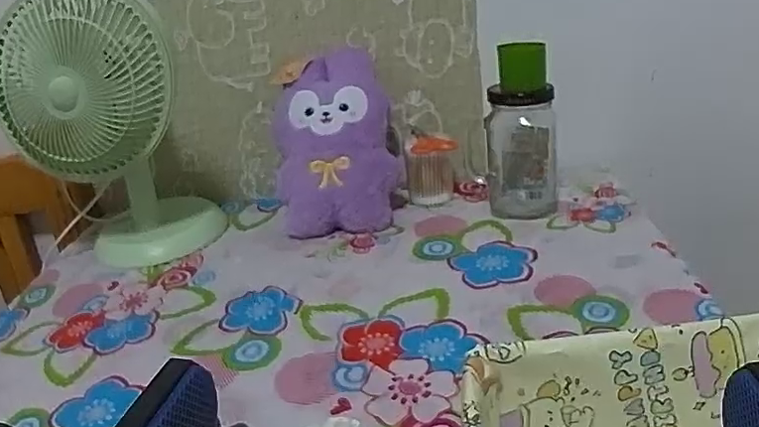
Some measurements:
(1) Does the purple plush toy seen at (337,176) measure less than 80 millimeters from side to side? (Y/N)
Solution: N
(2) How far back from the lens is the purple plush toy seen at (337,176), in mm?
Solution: 646
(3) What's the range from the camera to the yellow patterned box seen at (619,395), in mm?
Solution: 294
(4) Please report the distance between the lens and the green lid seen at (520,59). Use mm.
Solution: 621
